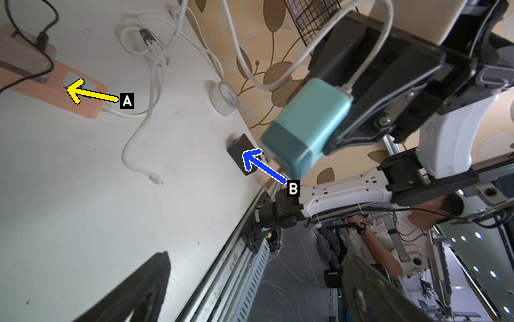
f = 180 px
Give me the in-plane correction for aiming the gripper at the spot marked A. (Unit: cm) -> left by 26.5 cm; up by 5.7 cm
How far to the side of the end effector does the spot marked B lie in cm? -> left by 3.2 cm
